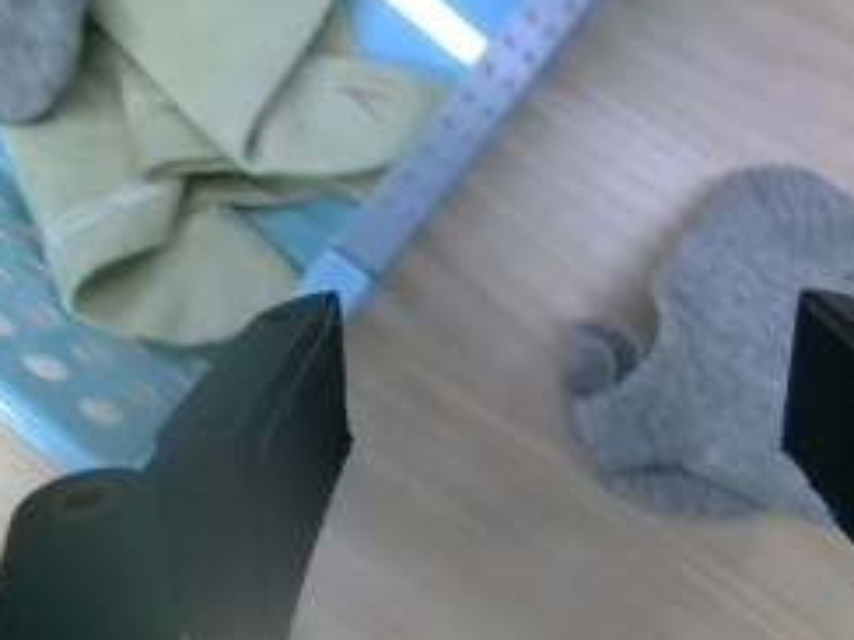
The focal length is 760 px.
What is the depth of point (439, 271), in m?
0.223
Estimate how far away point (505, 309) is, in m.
0.222
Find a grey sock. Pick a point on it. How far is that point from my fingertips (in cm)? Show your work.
Where the fingertips would meet: pixel (559, 340), depth ≈ 11.2 cm
Grey sock: pixel (677, 403), depth ≈ 19.3 cm
Ahead = object depth − fingertip depth = 19.3 − 11.2 = 8.1 cm
Right of the fingertips ≈ 3.6 cm
Down from the fingertips ≈ 2.1 cm
Total distance = √(ahead² + right² + down²) = √(8.1² + 3.6² + 2.1²) = 9.1 cm
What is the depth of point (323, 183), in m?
0.209
